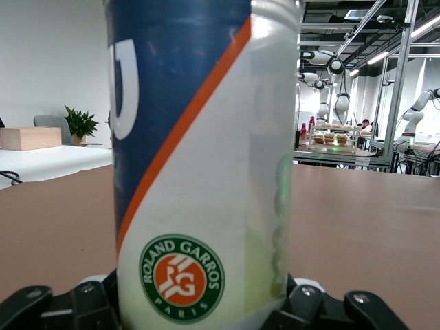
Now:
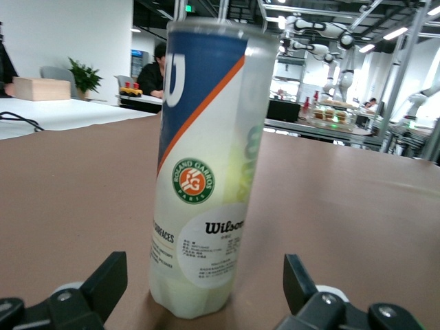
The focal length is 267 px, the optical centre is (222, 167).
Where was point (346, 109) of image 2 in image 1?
[346, 132]
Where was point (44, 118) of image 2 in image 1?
[29, 168]
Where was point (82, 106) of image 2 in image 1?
[73, 151]
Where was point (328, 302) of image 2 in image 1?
on the gripper
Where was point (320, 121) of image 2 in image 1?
[320, 146]
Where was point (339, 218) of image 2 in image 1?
[385, 265]
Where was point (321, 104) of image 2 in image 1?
[318, 129]
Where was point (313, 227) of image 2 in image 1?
[358, 285]
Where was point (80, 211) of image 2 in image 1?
hidden
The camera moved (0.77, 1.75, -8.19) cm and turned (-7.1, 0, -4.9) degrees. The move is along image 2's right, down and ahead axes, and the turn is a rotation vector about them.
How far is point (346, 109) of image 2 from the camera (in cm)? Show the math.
In image 1: (346, 132)
Lens distortion: small
With the camera's turn undone = (346, 132) rotated by (7.1, 0, 4.9) degrees = (353, 109)
Disparity in x = 353 - 346 = 7 px, too small to triangulate
Depth by eye: about 196.4 cm
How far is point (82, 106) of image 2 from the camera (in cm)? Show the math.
In image 1: (73, 151)
Lens distortion: small
With the camera's turn undone = (73, 151) rotated by (7.1, 0, 4.9) degrees = (74, 104)
Disparity in x = 74 - 82 = -8 px, too small to triangulate
Depth by eye: about 123.6 cm
